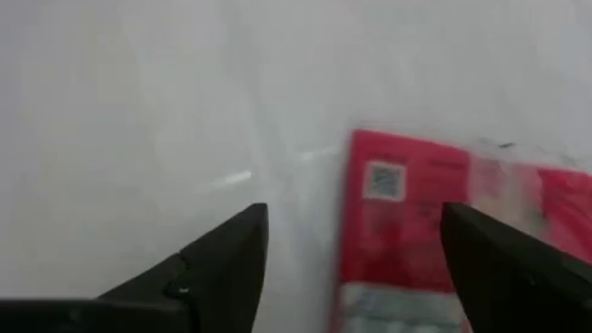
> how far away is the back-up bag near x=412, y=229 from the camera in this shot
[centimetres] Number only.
12.2
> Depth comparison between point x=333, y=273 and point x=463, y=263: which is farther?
point x=333, y=273
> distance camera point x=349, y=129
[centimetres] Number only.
13.9
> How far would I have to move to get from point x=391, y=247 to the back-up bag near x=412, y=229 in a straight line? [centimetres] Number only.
0.9
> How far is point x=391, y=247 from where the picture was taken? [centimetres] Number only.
12.0
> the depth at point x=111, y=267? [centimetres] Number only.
11.4
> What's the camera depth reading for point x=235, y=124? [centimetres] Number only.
13.1
